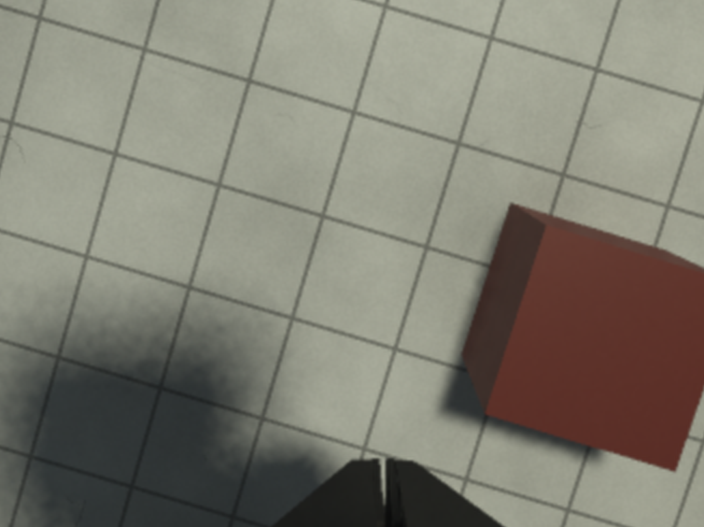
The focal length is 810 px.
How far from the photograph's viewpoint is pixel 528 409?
0.585ft

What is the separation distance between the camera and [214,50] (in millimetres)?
206

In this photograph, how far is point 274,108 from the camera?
0.209 metres

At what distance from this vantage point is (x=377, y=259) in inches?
8.50

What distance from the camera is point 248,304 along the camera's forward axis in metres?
0.219

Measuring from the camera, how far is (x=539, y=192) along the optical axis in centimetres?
21.2

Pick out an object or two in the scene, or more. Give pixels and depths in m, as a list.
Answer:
- block (595, 336): 0.175 m

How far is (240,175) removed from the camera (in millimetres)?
212
